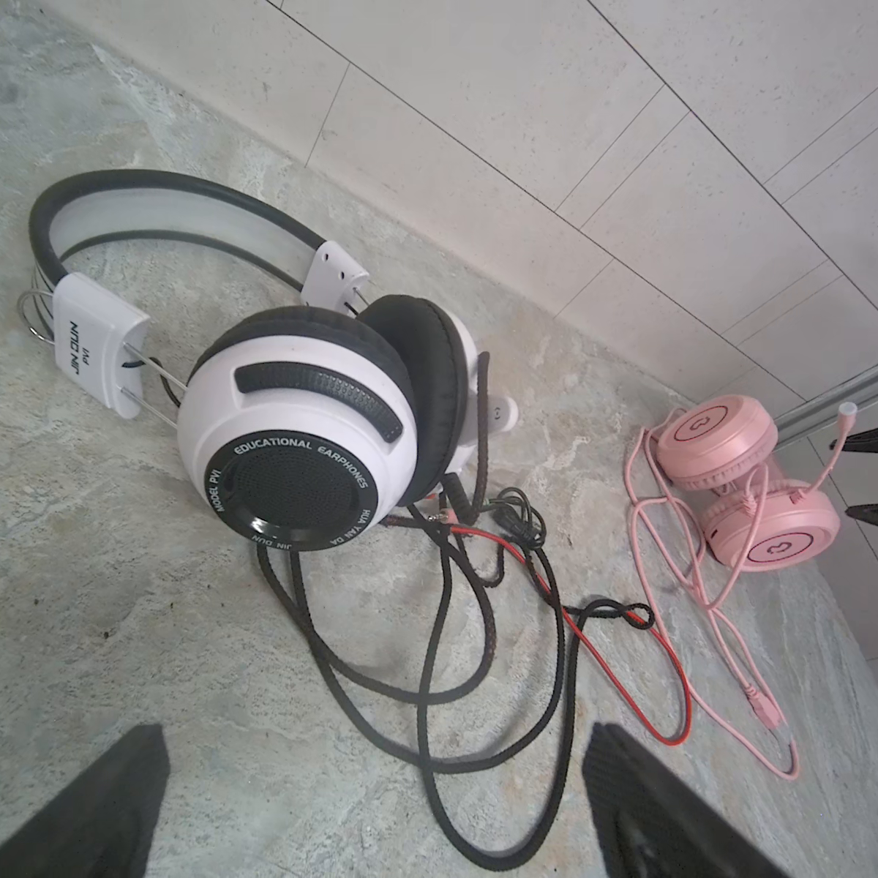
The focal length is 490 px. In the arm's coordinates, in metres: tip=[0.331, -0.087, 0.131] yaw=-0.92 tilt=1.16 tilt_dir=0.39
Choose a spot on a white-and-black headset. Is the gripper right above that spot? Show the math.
White-and-black headset: pixel (328, 407)
Spot straight below the gripper: (195, 801)
Gap right in the image ~ -0.001 m
Gap up in the image ~ 0.103 m
Image right, in the arm's axes = (cos(yaw), sin(yaw)) = (cos(-0.92), sin(-0.92)) = (0.606, -0.796)
Image up, in the arm's axes = (-sin(yaw), cos(yaw)) = (0.796, 0.606)
Move = gap right * image right + gap up * image up = -0.001 * (0.606, -0.796) + 0.103 * (0.796, 0.606) = (0.081, 0.063) m
Goal = tip + move = (0.331, -0.087) + (0.081, 0.063) = (0.412, -0.024) m
Length of the move = sqrt(0.081**2 + 0.063**2) = 0.103 m
Lined up (within 0.02 m)? 0.103 >= 0.02, so no
